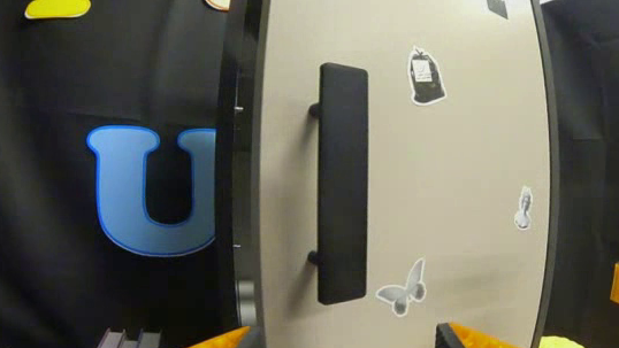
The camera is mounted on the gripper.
* **camera-to-spot at x=48, y=170 distance:** 63.7 centimeters
* **camera-to-spot at x=205, y=225 distance:** 73.6 centimeters
* **camera-to-spot at x=161, y=255 distance:** 70.6 centimeters
* **camera-to-spot at x=91, y=92 distance:** 67.6 centimeters
* **camera-to-spot at x=37, y=237 distance:** 62.2 centimeters
* **camera-to-spot at x=583, y=109 distance:** 91.8 centimeters
